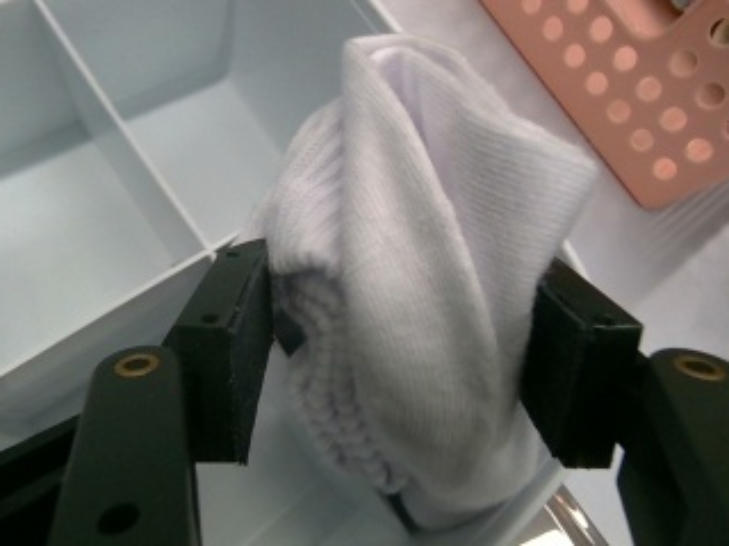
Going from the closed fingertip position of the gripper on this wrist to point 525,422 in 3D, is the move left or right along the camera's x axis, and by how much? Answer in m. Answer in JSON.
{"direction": "right", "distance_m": 0.025}

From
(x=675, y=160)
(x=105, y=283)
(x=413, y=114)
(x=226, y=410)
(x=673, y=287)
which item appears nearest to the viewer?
(x=226, y=410)

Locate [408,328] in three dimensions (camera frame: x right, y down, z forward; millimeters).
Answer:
(7, 9, 79)

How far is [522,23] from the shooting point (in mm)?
222

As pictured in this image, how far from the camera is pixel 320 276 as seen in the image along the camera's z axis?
0.089m

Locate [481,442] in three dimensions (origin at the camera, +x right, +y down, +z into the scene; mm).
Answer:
(19, 27, 81)

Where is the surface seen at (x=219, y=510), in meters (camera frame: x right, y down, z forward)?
(-0.043, 0.070, 0.142)

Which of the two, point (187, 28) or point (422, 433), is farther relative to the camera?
point (187, 28)

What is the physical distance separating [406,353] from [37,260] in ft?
0.424

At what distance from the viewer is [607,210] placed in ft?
0.738

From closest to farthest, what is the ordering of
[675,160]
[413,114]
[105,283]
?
[413,114] → [105,283] → [675,160]

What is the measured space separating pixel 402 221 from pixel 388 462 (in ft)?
0.144

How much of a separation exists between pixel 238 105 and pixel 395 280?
0.131m

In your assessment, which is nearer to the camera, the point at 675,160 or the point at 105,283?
the point at 105,283

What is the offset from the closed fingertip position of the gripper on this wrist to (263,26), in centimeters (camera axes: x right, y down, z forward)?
(-3.5, -8.4, 3.9)

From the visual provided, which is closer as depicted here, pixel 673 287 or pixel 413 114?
pixel 413 114

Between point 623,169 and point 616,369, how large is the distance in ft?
0.593

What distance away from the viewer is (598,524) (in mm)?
180

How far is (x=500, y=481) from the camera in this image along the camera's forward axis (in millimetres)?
86

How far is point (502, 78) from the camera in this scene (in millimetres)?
228

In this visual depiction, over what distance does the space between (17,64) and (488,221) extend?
5.17 inches

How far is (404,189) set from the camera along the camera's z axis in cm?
8.2

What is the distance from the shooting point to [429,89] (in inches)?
3.42

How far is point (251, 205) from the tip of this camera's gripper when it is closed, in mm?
80

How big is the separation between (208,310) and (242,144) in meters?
0.121

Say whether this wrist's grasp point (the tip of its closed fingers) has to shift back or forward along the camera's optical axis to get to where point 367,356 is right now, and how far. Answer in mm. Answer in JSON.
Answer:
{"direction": "back", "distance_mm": 32}

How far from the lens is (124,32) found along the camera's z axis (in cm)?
14.1
